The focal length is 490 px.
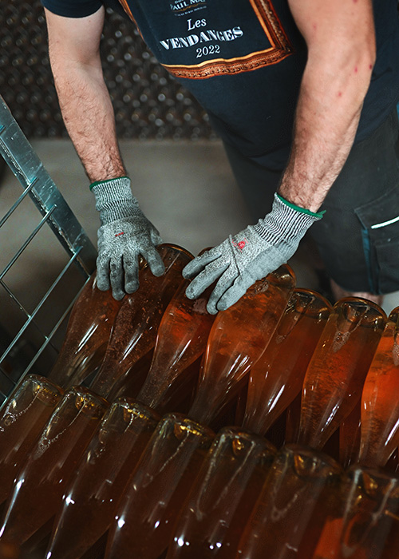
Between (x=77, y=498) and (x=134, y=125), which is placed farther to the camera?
(x=134, y=125)

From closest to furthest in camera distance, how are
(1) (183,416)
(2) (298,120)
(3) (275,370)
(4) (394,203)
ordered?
1. (1) (183,416)
2. (3) (275,370)
3. (2) (298,120)
4. (4) (394,203)

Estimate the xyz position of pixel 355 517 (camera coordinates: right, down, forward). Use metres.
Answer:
(0.12, 0.18, 0.36)

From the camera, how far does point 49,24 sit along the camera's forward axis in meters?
1.05

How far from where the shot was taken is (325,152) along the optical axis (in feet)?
2.61

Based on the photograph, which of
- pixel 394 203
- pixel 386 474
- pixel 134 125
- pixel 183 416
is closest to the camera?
pixel 386 474

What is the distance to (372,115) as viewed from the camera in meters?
1.04

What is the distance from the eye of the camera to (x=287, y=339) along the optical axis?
0.55 meters

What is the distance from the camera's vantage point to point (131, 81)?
1879 mm

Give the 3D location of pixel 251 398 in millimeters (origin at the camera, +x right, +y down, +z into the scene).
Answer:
(57, 130, 543)

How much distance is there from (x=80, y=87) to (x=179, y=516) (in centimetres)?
94

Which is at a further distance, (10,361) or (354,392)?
(10,361)

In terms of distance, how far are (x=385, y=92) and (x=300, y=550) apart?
93 cm

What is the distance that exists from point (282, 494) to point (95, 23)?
39.8 inches

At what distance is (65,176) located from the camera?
213cm

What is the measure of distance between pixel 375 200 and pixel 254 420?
779 millimetres

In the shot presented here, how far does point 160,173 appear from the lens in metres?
2.05

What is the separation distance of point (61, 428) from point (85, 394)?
0.13ft

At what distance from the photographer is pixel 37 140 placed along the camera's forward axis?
227 cm

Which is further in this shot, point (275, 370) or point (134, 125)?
point (134, 125)

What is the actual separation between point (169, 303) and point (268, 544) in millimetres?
294

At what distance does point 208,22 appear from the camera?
84 centimetres

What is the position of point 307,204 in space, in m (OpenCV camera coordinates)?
(0.18, -0.13, 0.83)
